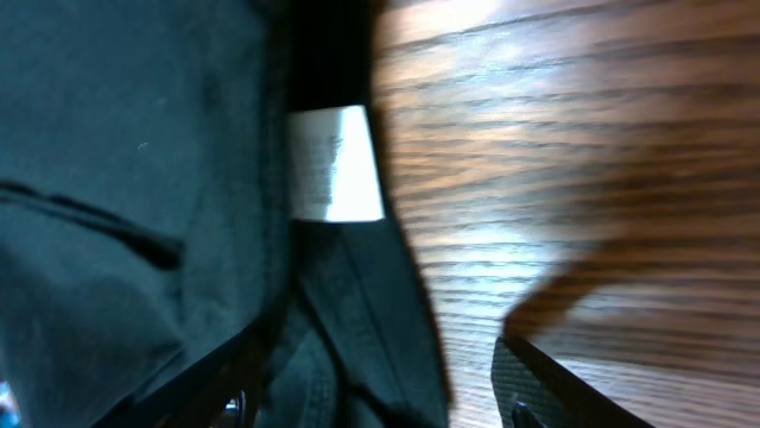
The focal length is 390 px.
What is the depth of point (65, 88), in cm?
11.3
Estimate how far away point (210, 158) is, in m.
0.10
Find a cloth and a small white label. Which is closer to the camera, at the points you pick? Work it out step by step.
Cloth: at (159, 256), depth ≈ 12.5 cm
Small white label: at (334, 171), depth ≈ 9.3 cm
Depths: 9.3 < 12.5
Closer: small white label
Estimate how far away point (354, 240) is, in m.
0.10
